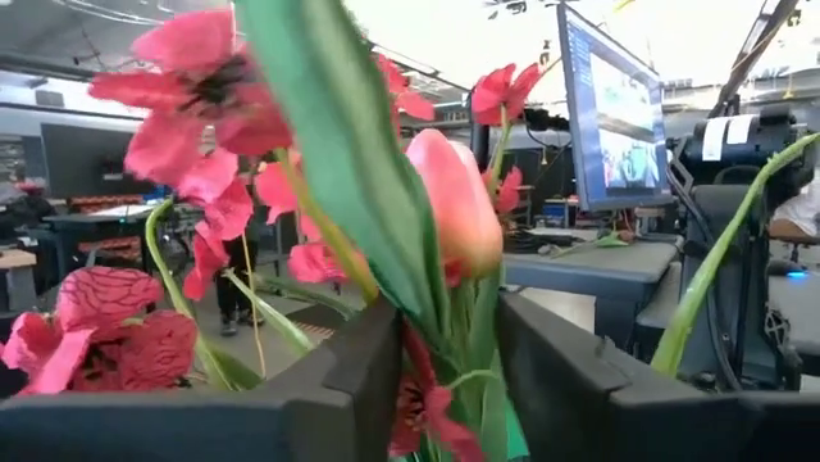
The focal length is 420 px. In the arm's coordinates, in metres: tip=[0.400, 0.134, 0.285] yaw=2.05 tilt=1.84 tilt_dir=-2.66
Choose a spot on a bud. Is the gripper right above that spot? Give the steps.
Bud: at (455, 198)
Going straight down, the gripper lands at: (452, 307)
Error right in the image: about 0.000 m
Error up in the image: about 0.002 m
Image right, in the arm's axes = (cos(yaw), sin(yaw)) = (cos(2.05), sin(2.05)) = (-0.461, 0.887)
Image up, in the arm's axes = (-sin(yaw), cos(yaw)) = (-0.887, -0.461)
Move = error right * image right + error up * image up = 0.000 * (-0.461, 0.887) + 0.002 * (-0.887, -0.461) = (-0.002, -0.001) m
New position = tip + move = (0.400, 0.134) + (-0.002, -0.001) = (0.398, 0.133) m
Distance to move = sqrt((-0.002)^2 + (-0.001)^2) = 0.002 m
Lined up (within 0.02 m)? 0.002 < 0.02, so yes
